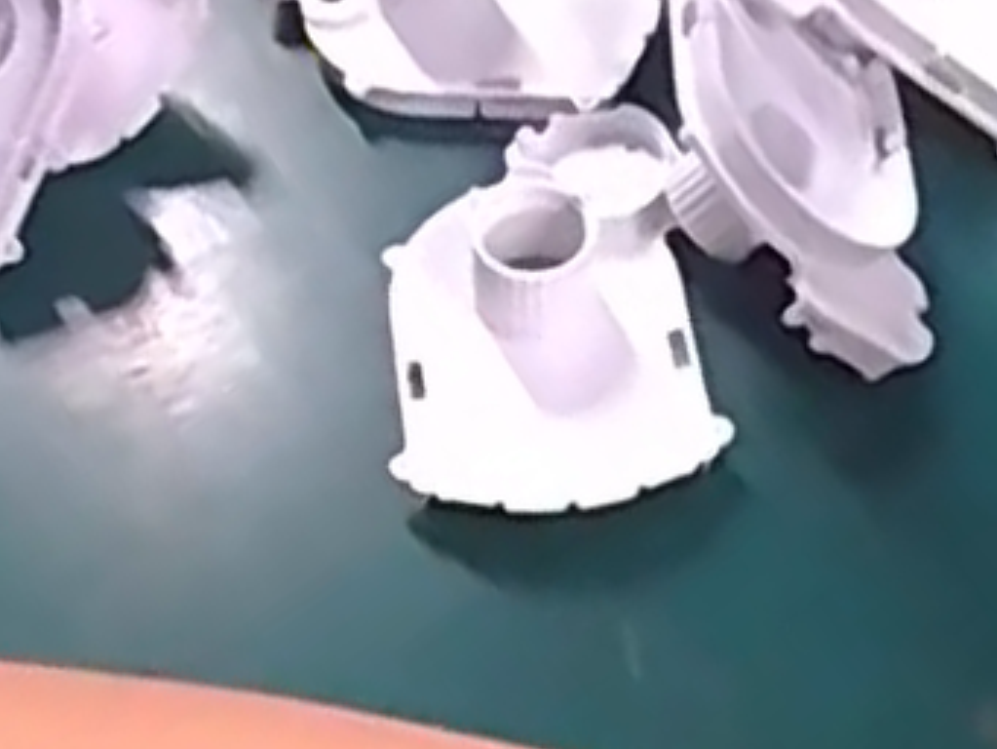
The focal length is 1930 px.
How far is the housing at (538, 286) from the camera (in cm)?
42.7
